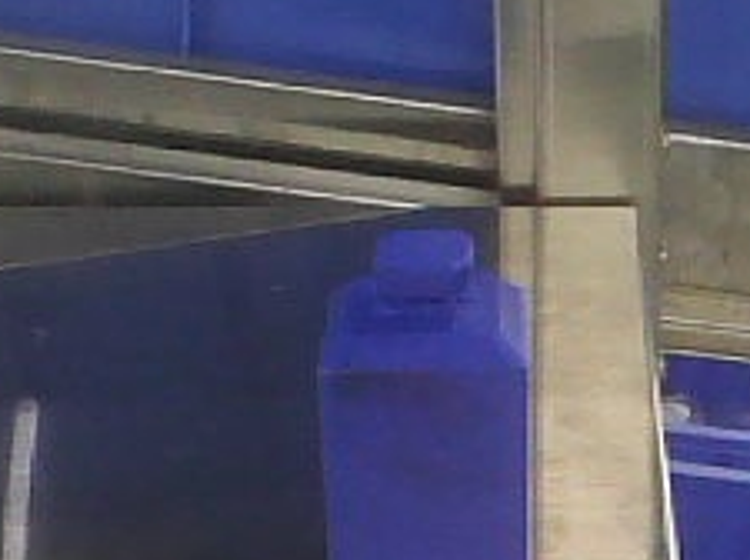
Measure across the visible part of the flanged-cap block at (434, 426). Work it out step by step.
Real size ≈ 4.5 cm
Edge pixels: (321, 426), (528, 426)
Size in the image = 528 - 321 = 207 px
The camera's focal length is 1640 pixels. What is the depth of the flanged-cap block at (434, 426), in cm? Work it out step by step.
Distance = focal length × real size / size in the image = 1640 × 4.5 / 207 = 35.7 cm
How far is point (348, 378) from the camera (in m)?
0.353
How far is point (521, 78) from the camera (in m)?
0.628
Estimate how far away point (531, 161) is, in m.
0.636
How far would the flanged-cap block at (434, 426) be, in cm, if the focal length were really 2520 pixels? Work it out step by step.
Distance = focal length × real size / size in the image = 2520 × 4.5 / 207 = 54.8 cm
